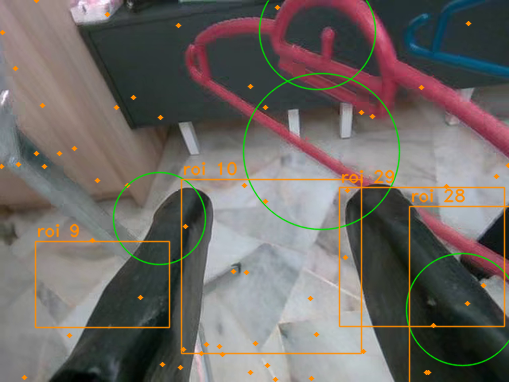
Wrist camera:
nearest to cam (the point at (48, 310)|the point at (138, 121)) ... point at (48, 310)
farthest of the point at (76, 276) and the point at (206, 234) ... point at (76, 276)
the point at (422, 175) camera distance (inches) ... 40.1
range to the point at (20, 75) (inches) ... 28.8
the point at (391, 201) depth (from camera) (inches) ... 3.4
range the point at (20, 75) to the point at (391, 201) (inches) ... 35.7
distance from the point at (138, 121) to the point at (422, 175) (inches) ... 36.4
